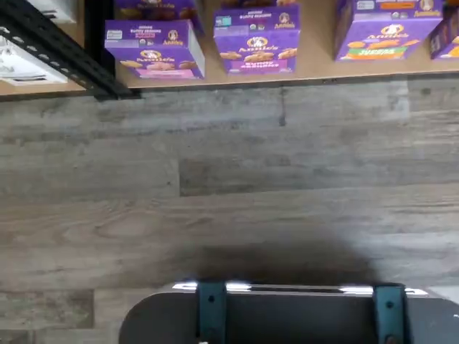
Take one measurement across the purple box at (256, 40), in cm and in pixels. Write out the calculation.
Real size ≈ 13.6 cm
Edges: (216, 43), (298, 38)
Size in pixels = sqrt((298 - 216)^2 + (43 - 38)^2) = 82 px
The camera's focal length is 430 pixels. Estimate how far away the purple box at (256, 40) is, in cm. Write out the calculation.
Distance from the camera = focal length * real size / size in pixels = 430 * 13.6 / 82 = 71.3 cm
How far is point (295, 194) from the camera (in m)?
0.929
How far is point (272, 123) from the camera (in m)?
0.947
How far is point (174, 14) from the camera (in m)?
0.799
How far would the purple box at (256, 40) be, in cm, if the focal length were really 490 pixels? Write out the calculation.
Distance from the camera = focal length * real size / size in pixels = 490 * 13.6 / 82 = 81.3 cm
